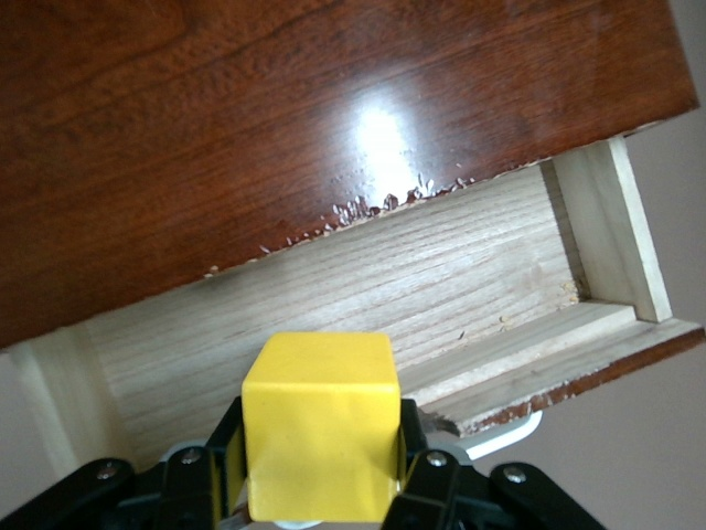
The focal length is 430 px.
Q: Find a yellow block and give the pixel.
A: (320, 441)
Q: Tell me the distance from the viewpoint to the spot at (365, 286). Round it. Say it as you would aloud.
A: Twenty-six centimetres.
